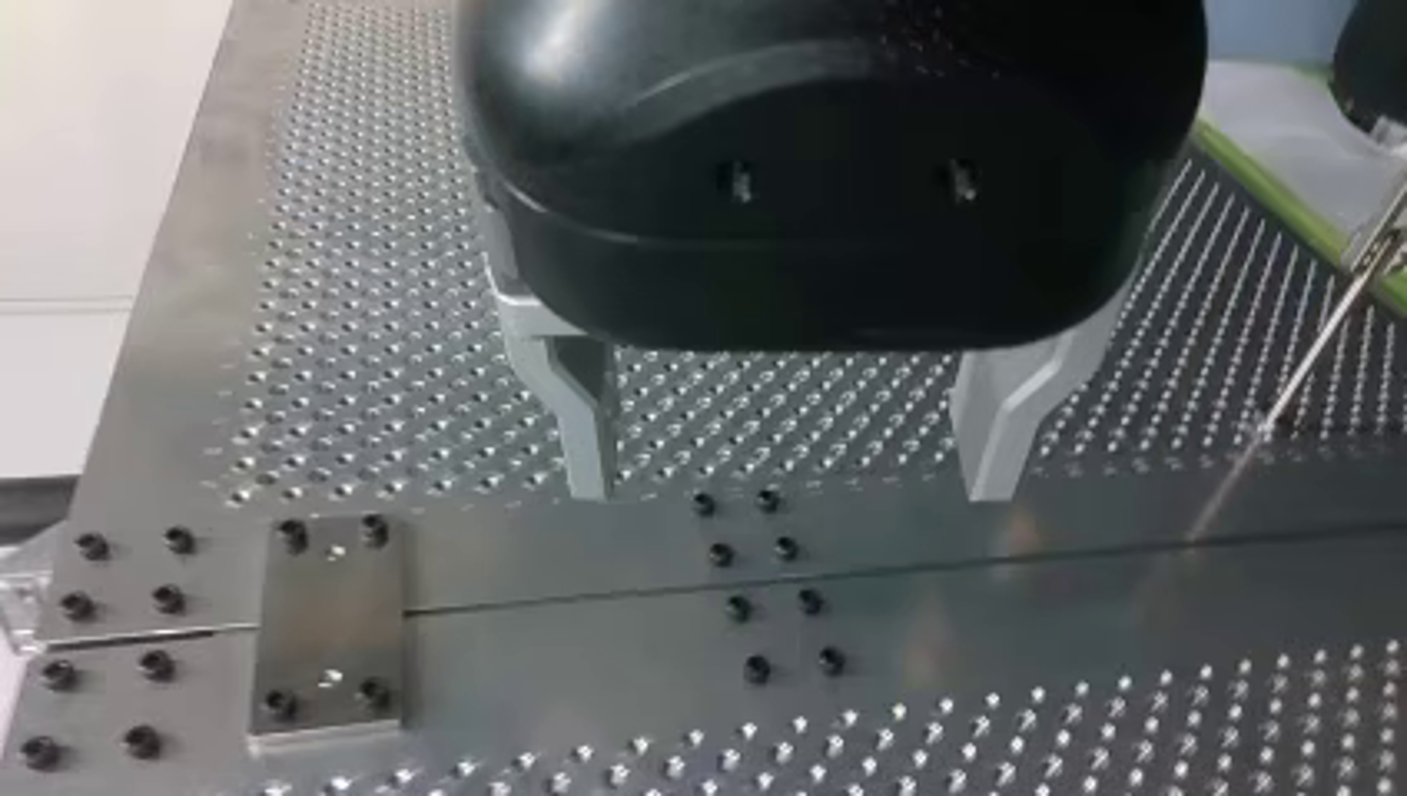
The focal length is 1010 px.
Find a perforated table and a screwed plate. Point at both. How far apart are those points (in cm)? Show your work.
Perforated table: at (336, 250), depth ≈ 56.8 cm
Screwed plate: at (330, 618), depth ≈ 37.4 cm
Difference in the image plane ≈ 18.4 cm
Depth difference = 56.8 - 37.4 = 19.4 cm
Total distance = √(difference in the image plane² + depth difference²) = √(18.4² + 19.4²) = 26.7 cm
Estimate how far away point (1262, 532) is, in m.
0.496
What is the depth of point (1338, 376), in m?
0.620
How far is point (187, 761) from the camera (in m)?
0.329
